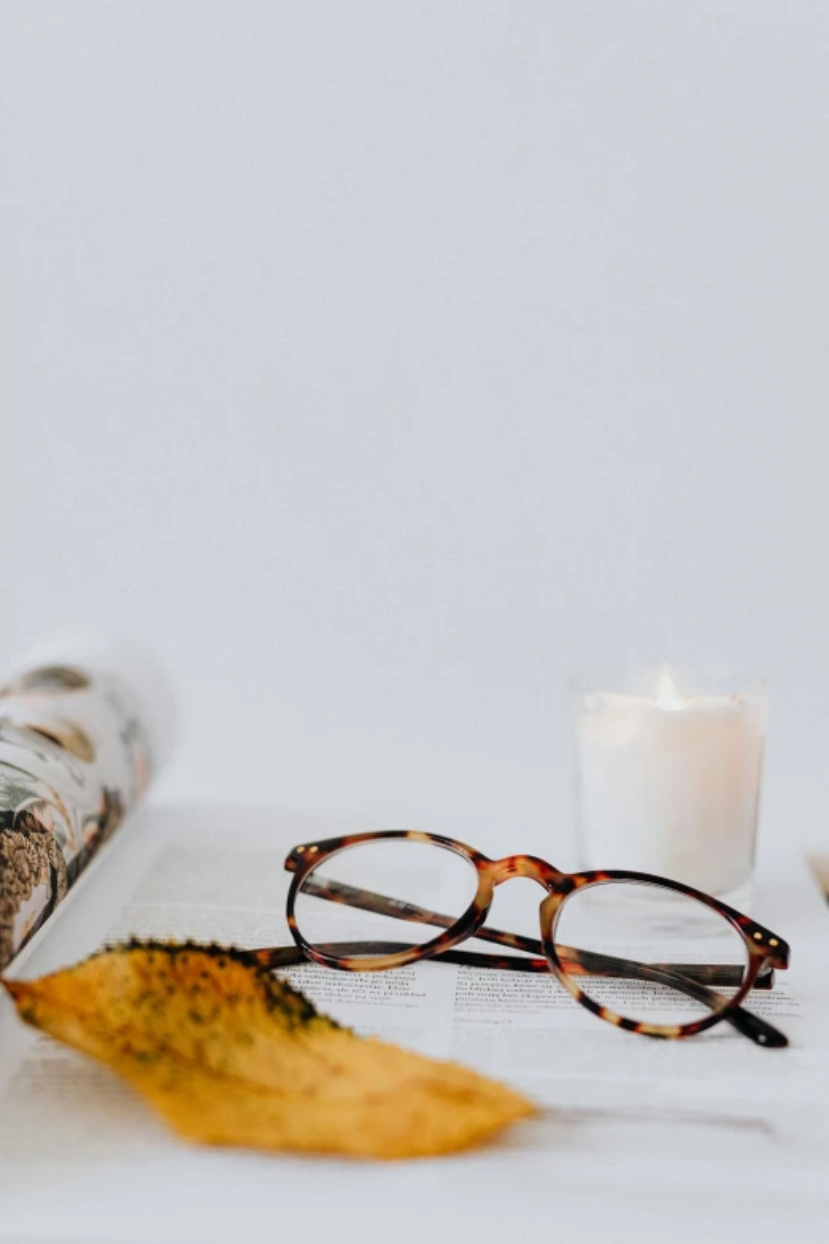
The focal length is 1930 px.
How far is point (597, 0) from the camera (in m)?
0.767
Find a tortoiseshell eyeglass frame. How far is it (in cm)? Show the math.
Pixel: (548, 944)
Edges: (291, 887), (772, 982)
Span in pixels = sqrt((772 - 291)**2 + (982 - 887)**2) = 490 px
True span ~ 13.7 cm
Depth = focal length * true span / span in pixels = 1930 * 13.7 / 490 = 54.0 cm
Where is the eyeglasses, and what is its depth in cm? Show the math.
Pixel: (572, 944)
Edges: (291, 882), (782, 968)
Span in pixels = sqrt((782 - 291)**2 + (968 - 882)**2) = 498 px
True span ~ 14.6 cm
Depth = focal length * true span / span in pixels = 1930 * 14.6 / 498 = 56.6 cm
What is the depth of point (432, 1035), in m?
0.510
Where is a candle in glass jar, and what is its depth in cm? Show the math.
Pixel: (672, 784)
Edges: (634, 695), (726, 898)
Span in pixels = sqrt((726 - 634)**2 + (898 - 695)**2) = 223 px
True span ~ 6.8 cm
Depth = focal length * true span / span in pixels = 1930 * 6.8 / 223 = 58.9 cm
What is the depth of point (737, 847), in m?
0.591
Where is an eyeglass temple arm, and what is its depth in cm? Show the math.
Pixel: (575, 958)
Edges: (308, 882), (785, 1039)
Span in pixels = sqrt((785 - 308)**2 + (1039 - 882)**2) = 502 px
True span ~ 14.0 cm
Depth = focal length * true span / span in pixels = 1930 * 14.0 / 502 = 53.8 cm
